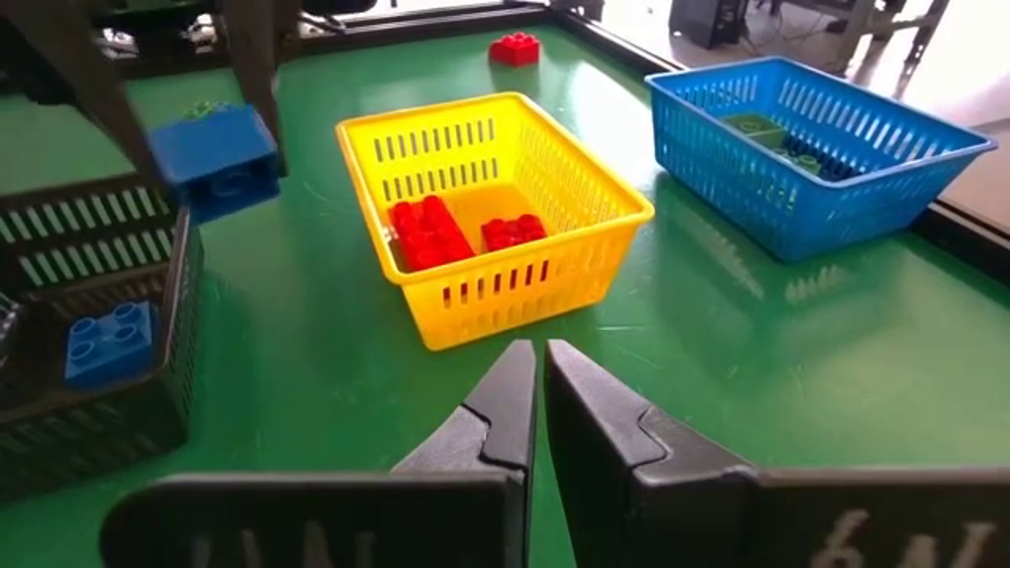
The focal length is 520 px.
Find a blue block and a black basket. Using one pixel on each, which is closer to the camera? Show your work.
Blue block: at (215, 150), depth: about 15.8 cm
Black basket: at (100, 246), depth: about 26.7 cm
Depths: 15.8 < 26.7
Answer: blue block
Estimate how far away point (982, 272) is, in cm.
26.1
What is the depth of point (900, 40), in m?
2.917
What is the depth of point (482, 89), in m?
0.478
